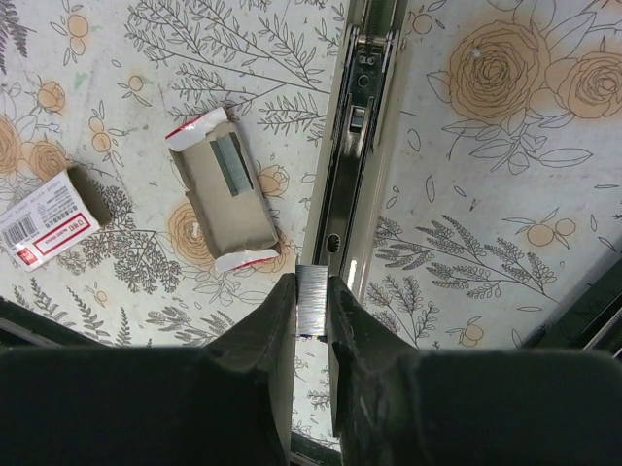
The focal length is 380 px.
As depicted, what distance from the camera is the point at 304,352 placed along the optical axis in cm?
22.8

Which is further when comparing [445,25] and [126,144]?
[126,144]

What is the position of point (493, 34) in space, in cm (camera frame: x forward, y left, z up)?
(16.0, -7.6, 8.6)

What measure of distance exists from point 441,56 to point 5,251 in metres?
0.301

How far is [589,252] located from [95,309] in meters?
0.292

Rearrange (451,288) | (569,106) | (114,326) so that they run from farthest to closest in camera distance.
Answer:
1. (114,326)
2. (451,288)
3. (569,106)

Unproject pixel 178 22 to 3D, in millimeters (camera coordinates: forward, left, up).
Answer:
(189, 68, 108)

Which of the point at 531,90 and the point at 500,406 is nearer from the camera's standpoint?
the point at 500,406

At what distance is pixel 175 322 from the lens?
0.802 ft

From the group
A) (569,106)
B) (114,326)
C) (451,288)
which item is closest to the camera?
(569,106)

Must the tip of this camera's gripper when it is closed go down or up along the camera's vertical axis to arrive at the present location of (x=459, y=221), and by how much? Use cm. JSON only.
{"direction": "up", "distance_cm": 2.6}

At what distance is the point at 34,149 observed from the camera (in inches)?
9.11

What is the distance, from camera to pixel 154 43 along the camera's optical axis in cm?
19.5

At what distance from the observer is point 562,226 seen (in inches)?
6.89

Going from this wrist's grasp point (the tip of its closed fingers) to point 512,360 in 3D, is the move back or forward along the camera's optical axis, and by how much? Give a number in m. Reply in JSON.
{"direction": "back", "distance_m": 0.116}

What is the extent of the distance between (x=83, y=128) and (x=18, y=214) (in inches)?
2.60

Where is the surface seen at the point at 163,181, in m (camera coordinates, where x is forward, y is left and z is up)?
(0.217, 0.086, 0.032)

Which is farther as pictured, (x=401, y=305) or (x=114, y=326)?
(x=114, y=326)

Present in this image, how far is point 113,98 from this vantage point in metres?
0.209

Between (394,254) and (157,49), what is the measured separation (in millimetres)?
162

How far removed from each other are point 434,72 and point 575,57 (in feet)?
0.183

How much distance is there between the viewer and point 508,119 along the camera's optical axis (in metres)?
0.168

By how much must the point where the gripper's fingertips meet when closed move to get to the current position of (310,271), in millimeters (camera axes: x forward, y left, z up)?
(-2, 1, 5)

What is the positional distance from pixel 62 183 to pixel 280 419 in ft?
0.686

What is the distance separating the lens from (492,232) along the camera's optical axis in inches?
7.21

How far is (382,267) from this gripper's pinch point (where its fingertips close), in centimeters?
6.4

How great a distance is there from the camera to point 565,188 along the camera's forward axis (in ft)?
0.558
